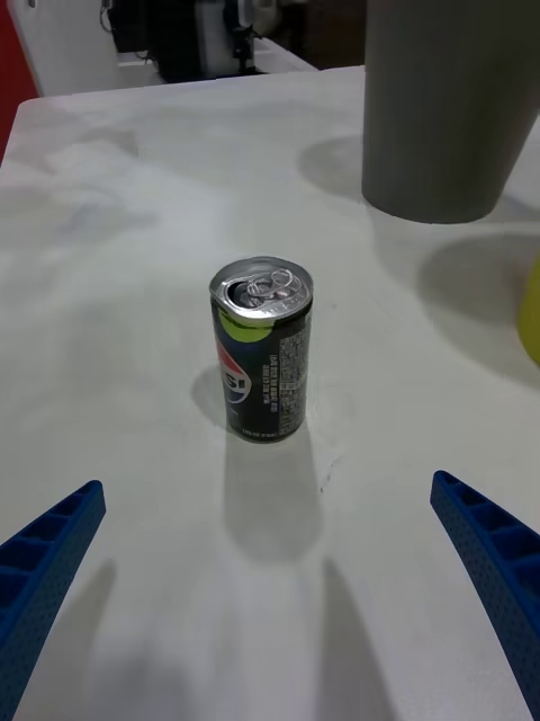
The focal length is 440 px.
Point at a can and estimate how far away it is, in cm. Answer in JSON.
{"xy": [261, 321], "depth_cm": 20.4}
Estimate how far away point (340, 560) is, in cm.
22.2
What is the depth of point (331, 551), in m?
0.23
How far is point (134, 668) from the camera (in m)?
0.19
